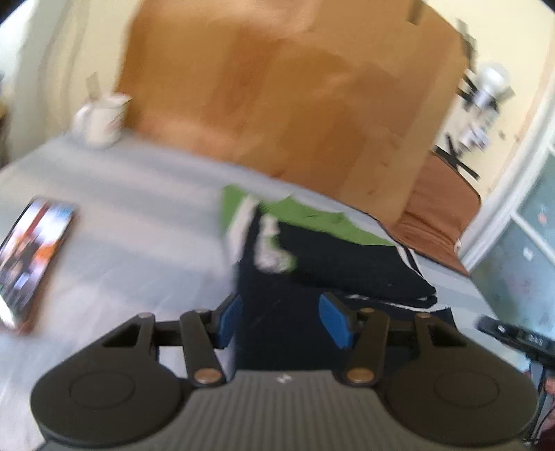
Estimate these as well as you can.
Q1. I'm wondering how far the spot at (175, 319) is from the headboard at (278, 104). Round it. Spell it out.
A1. Forty-six centimetres.

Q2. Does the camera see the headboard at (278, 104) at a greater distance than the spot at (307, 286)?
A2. Yes.

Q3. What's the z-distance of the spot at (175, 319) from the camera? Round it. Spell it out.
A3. Twenty centimetres.

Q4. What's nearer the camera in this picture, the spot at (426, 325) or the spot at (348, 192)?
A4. The spot at (426, 325).

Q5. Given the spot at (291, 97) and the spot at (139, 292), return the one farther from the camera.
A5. The spot at (291, 97).

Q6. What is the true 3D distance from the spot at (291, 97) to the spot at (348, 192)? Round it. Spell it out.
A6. Twenty-seven centimetres.

